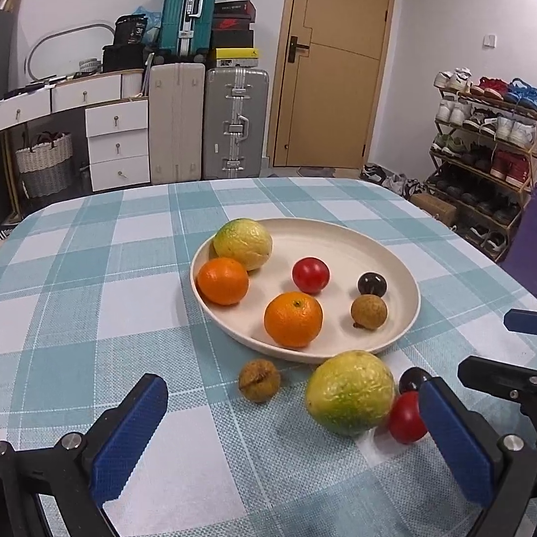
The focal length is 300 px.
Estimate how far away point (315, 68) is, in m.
1.873
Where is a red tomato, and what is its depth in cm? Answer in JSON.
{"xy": [405, 419], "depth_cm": 16.3}
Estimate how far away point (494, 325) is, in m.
0.288
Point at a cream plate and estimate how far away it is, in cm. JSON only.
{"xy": [399, 277], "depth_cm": 30.3}
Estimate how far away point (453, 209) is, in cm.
161.0
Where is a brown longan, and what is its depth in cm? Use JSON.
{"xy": [258, 381], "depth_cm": 17.8}
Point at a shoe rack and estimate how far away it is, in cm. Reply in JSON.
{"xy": [488, 144], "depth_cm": 141.4}
